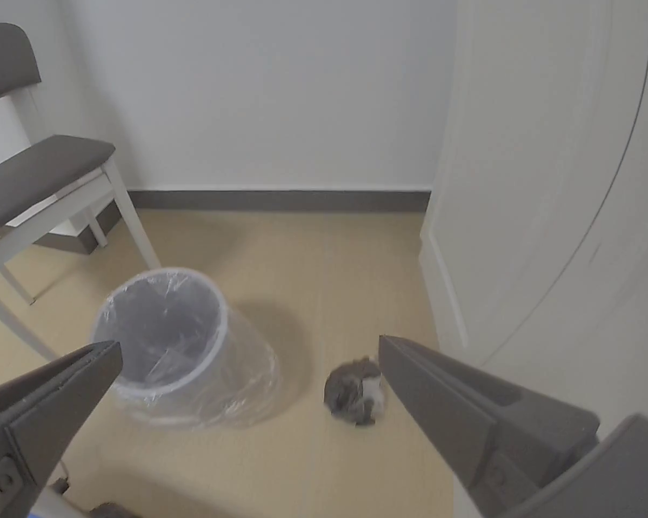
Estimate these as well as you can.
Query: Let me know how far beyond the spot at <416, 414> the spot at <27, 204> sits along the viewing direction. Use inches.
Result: About 7.3 inches further away.
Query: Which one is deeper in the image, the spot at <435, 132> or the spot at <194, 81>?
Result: The spot at <435, 132>, I'd say.
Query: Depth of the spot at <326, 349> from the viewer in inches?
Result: Depth: 24.7 inches.
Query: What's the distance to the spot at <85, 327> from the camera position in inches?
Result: 22.9 inches or so.
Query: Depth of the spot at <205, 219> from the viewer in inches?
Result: Close to 36.4 inches.
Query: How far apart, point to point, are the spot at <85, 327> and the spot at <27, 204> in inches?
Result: About 17.8 inches apart.
